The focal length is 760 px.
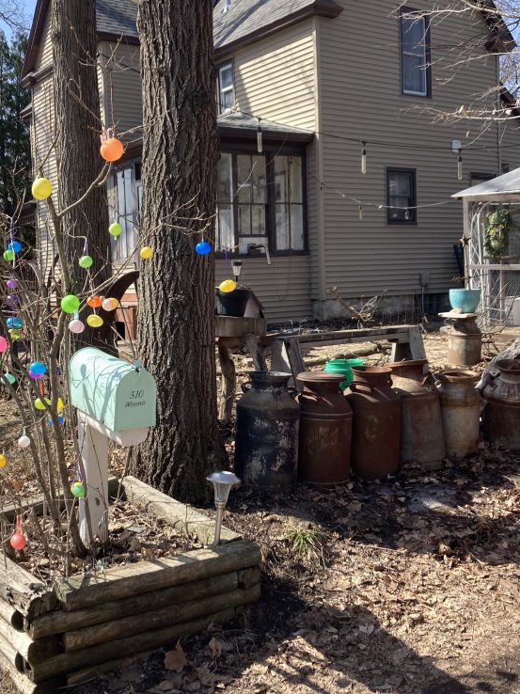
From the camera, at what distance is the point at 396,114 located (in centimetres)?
1577

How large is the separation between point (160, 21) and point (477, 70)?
14434 mm

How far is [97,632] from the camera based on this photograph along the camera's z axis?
3.21m

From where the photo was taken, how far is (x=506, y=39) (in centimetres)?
1694

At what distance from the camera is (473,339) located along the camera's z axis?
9.18 meters

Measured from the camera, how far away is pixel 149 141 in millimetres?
4640

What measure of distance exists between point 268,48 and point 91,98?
1012 centimetres

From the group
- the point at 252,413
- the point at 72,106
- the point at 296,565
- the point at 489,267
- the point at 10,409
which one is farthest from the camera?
the point at 489,267

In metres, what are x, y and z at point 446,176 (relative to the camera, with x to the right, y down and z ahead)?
(4.08, -3.75, 16.75)

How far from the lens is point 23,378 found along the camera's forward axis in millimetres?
3903

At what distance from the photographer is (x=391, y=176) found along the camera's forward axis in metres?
16.0

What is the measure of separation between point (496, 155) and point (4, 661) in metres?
16.8

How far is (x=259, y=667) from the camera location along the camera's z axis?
3389 millimetres

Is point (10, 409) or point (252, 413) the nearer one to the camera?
point (252, 413)

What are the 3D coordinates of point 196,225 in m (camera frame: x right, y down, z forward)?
(-0.39, -0.75, 4.61)

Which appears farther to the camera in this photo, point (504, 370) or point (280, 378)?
point (504, 370)

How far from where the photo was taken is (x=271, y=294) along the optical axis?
14466 mm

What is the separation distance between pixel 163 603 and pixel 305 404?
207cm

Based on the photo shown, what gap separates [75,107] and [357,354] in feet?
16.3

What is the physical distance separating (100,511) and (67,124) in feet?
11.9

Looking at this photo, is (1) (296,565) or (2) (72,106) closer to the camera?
(1) (296,565)

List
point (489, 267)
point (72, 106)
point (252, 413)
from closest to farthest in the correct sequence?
point (252, 413), point (72, 106), point (489, 267)

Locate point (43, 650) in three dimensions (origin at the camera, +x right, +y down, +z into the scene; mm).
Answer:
(-886, 1241, 3101)
